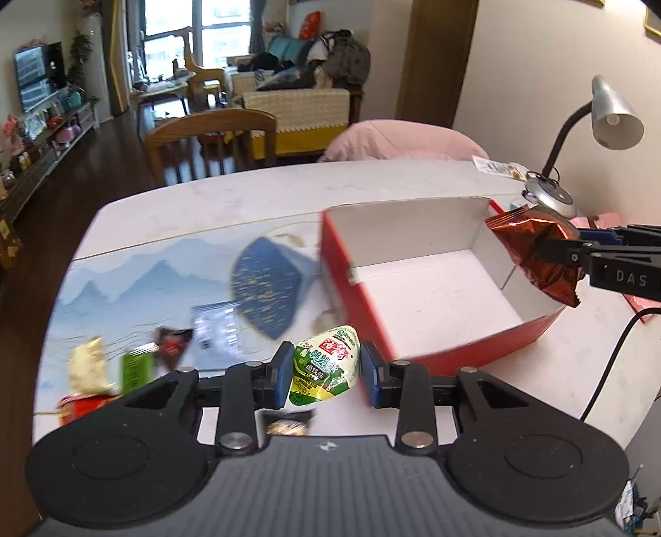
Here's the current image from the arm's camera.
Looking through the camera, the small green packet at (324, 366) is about 14.1 centimeters away.
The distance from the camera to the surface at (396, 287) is 43.4 centimeters.
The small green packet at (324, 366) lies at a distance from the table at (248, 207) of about 46.3 centimeters.
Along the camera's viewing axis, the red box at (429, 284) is 44.2 centimeters out.
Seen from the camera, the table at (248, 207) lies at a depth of 54.8 centimeters.
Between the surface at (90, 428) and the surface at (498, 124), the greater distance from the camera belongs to the surface at (498, 124).
